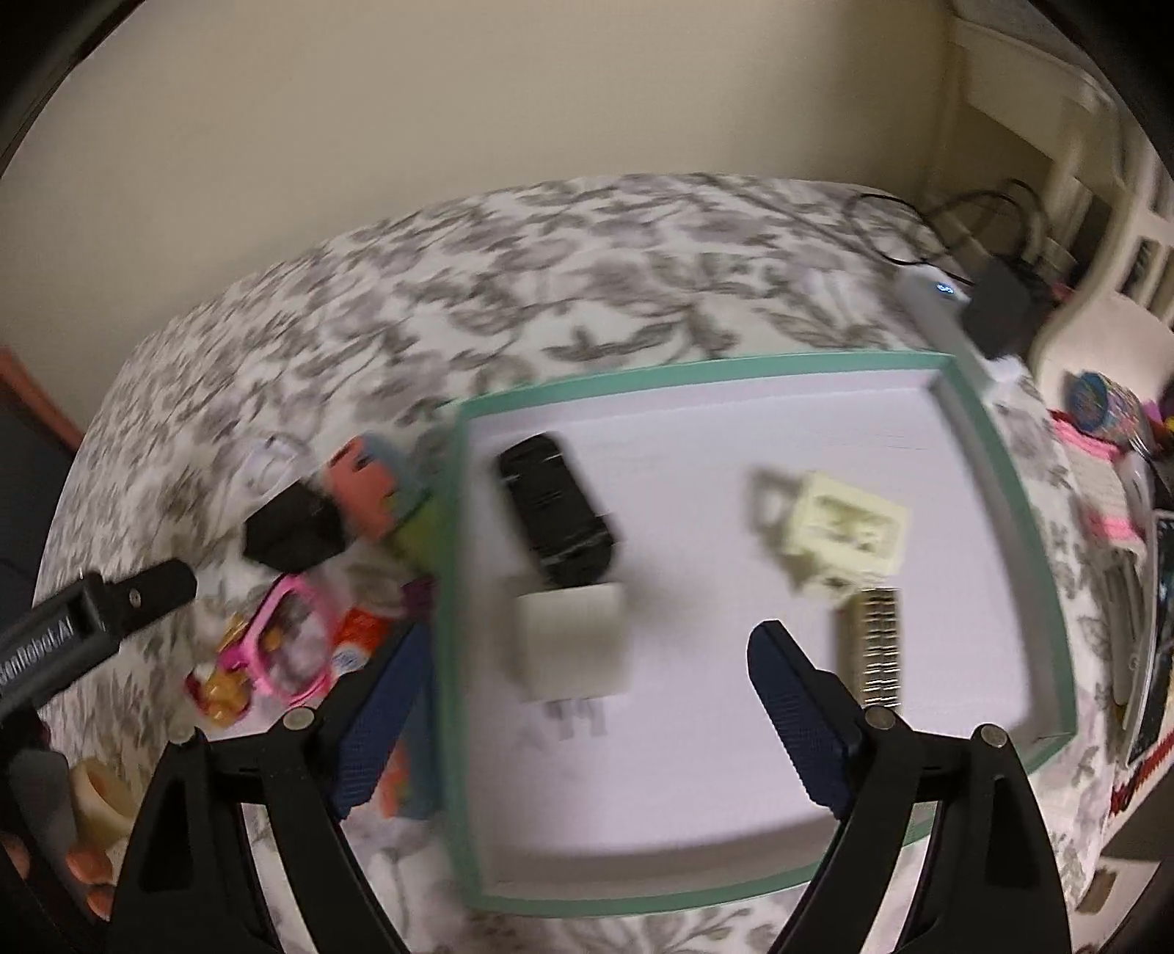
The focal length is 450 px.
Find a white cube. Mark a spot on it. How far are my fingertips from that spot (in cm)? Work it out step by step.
Where the fingertips would meet: at (588, 628), depth ≈ 12.9 cm
White cube: at (573, 646), depth ≈ 15.7 cm
Ahead = object depth − fingertip depth = 15.7 − 12.9 = 2.8 cm
Right of the fingertips ≈ -0.5 cm
Down from the fingertips ≈ 1.5 cm
Distance = √(ahead² + right² + down²) = √(2.8² + (-0.5)² + 1.5²) = 3.2 cm
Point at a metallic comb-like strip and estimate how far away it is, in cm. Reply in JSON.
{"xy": [877, 646], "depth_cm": 14.7}
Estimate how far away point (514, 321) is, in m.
0.277
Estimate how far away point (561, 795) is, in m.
0.155
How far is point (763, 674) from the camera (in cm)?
9.9
